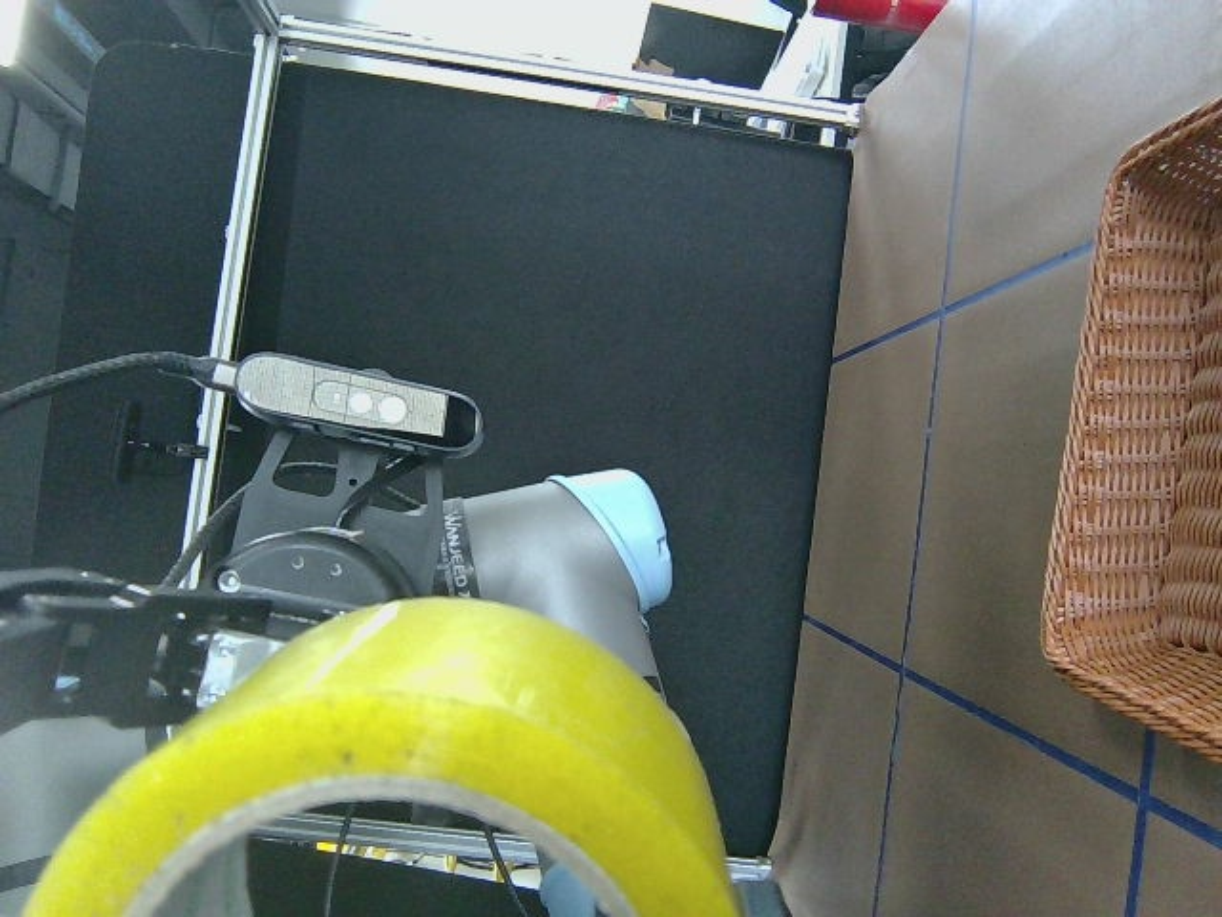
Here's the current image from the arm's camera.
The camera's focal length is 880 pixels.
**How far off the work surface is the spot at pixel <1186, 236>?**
Its height is 2 cm.

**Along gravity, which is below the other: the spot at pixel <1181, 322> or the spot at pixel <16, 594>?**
It's the spot at pixel <1181, 322>.

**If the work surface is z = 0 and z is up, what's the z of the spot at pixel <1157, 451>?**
Its height is 2 cm.

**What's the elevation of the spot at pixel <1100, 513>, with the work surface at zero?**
It's 5 cm up.

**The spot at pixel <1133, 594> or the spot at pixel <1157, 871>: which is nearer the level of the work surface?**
The spot at pixel <1157, 871> is lower.

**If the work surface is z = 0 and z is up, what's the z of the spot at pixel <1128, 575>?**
It's 3 cm up.

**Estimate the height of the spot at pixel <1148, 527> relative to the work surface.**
Its height is 2 cm.

